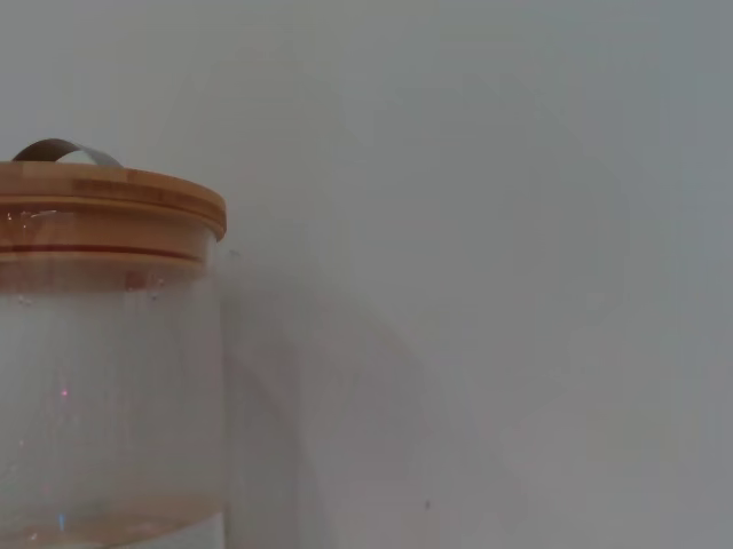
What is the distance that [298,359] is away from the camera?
39.2 centimetres

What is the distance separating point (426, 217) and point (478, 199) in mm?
29

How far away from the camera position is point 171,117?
0.43 metres

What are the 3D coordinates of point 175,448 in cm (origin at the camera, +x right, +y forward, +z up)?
(-8.1, 28.6, -7.0)

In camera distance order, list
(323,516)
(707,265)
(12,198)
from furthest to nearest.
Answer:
1. (323,516)
2. (707,265)
3. (12,198)

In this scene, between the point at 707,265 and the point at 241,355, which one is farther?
the point at 241,355

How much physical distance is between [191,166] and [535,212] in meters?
0.21

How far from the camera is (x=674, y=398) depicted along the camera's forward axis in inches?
13.22

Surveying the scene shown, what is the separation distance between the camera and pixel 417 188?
382 mm

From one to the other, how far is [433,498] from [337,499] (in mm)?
54

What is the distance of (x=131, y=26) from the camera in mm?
447

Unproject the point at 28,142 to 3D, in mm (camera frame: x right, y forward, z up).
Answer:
(-229, 463, 90)

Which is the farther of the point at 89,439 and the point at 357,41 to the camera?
the point at 357,41

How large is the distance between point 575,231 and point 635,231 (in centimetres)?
2.8

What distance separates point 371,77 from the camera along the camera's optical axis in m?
0.40

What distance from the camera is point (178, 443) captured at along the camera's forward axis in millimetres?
287

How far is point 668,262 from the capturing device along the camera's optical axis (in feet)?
1.13

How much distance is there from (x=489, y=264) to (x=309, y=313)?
10.5 centimetres

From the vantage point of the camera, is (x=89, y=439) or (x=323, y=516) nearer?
(x=89, y=439)

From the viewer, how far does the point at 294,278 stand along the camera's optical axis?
1.303 feet

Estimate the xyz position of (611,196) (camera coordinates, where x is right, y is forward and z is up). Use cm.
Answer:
(12.0, 35.4, 4.2)

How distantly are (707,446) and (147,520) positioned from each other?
0.827ft

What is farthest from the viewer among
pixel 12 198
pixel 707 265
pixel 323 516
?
pixel 323 516
